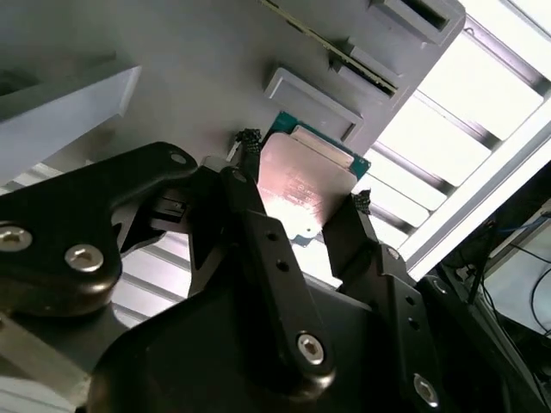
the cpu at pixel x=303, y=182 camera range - 14.4 cm.
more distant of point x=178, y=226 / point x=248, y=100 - Point x=248, y=100.
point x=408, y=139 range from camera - 21.8 cm.
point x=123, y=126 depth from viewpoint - 21.1 cm.
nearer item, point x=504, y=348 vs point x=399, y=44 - Point x=399, y=44.
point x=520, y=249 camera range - 112.8 cm.
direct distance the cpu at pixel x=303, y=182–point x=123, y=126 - 13.2 cm.
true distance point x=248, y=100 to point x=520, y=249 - 126.7 cm.
